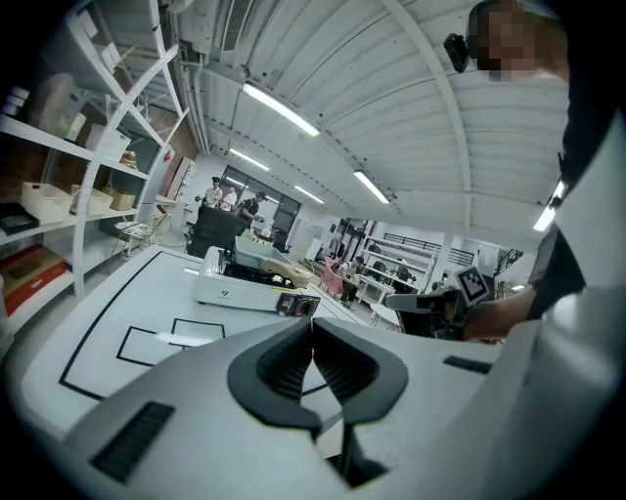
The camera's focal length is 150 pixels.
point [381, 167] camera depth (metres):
2.48
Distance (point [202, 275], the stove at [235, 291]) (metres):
0.08
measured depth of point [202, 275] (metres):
0.26
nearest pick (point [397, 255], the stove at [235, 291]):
stove at [235, 291]
